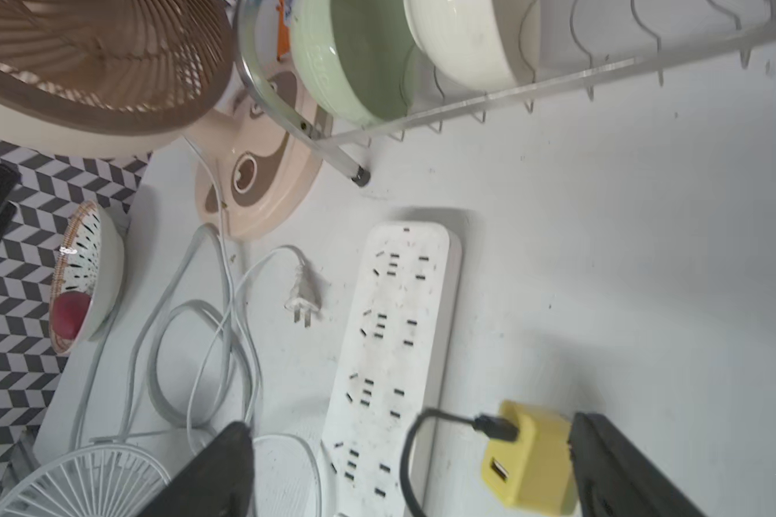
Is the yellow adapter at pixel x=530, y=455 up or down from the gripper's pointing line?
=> You'd move down.
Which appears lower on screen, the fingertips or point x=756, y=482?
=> In the 2D image, point x=756, y=482 appears lower than the fingertips.
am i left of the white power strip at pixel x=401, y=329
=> Yes
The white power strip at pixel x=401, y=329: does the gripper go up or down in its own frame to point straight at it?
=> It's down in the gripper's frame.
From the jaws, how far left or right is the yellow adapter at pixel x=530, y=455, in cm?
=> About 6.8cm right, I think.
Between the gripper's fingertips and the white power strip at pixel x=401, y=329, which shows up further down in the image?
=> In the image, the gripper's fingertips appear further down.
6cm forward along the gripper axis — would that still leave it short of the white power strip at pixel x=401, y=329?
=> Yes
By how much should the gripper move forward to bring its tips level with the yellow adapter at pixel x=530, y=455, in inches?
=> Approximately 1.9in.
